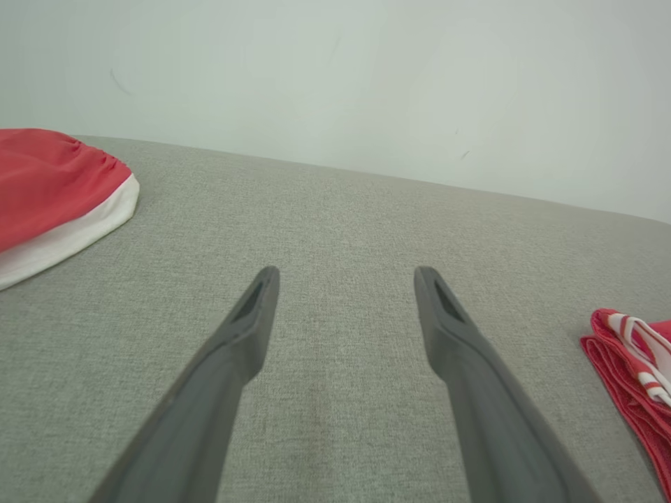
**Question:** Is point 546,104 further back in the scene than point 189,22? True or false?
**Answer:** True.

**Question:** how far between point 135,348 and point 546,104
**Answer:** 26.1 in.

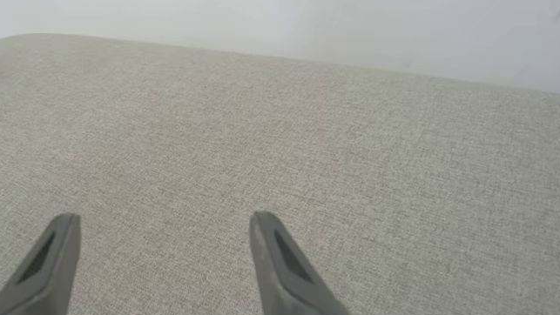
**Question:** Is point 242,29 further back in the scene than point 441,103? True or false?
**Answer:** True.

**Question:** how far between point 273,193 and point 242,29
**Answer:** 14.6 in.

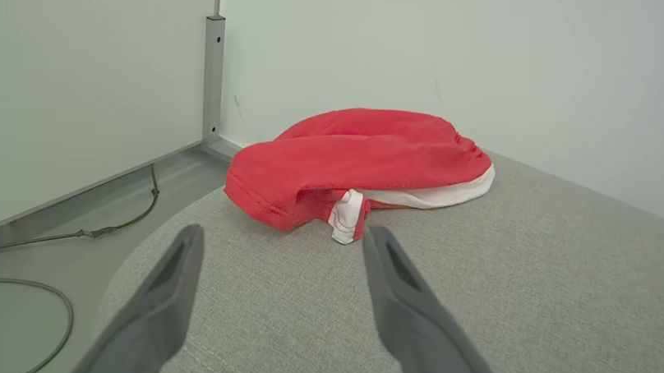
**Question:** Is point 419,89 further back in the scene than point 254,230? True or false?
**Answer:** True.

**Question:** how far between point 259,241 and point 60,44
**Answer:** 20.5 in.

